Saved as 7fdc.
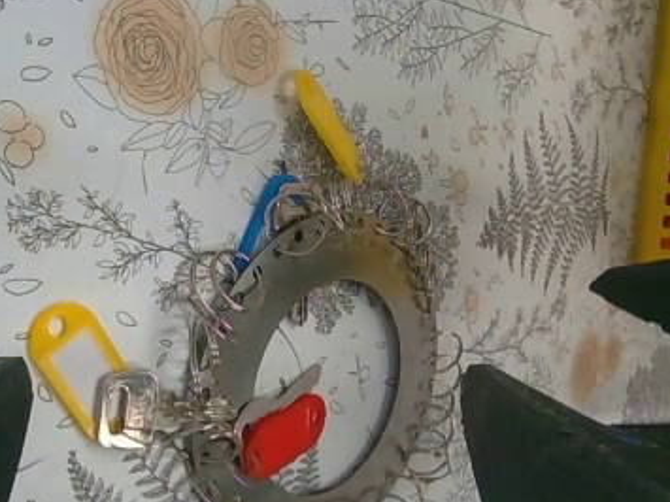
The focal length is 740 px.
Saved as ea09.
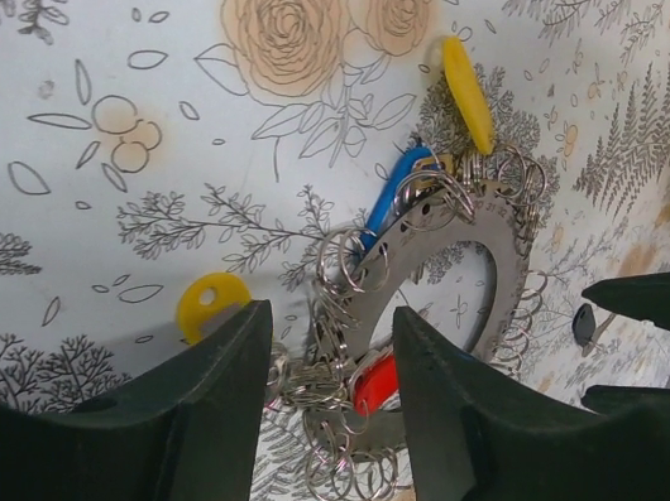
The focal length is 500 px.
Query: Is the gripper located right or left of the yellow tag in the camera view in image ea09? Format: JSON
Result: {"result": "left"}
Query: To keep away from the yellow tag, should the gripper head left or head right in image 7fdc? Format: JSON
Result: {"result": "right"}
